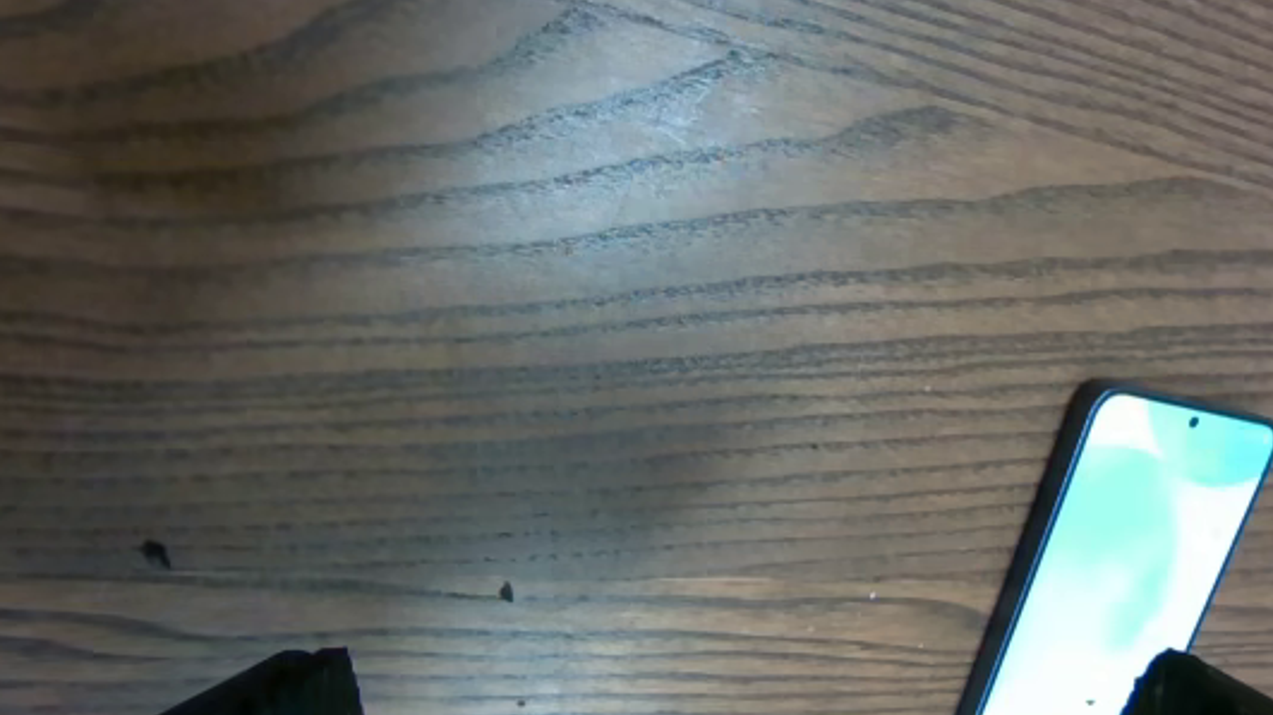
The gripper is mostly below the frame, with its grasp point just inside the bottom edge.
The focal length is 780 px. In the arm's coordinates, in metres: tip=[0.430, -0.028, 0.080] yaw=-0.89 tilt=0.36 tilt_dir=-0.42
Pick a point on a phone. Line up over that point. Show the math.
Phone: at (1163, 457)
Where the gripper would land: (583, 464)
Error right in the picture ≈ 0.161 m
Error up in the picture ≈ -0.012 m
Picture right, in the arm's axes = (cos(yaw), sin(yaw)) = (cos(-0.89), sin(-0.89)) = (0.629, -0.777)
Picture up, in the arm's axes = (-sin(yaw), cos(yaw)) = (0.777, 0.629)
Move = error right × picture right + error up × picture up = 0.161 × (0.629, -0.777) + (-0.012) × (0.777, 0.629) = (0.092, -0.133) m
New position = tip + move = (0.430, -0.028) + (0.092, -0.133) = (0.522, -0.161) m
Distance to move = √(0.092² + (-0.133)²) = 0.162 m
Lined up to begin with (within 0.02 m)? 0.162 ≥ 0.02, so no
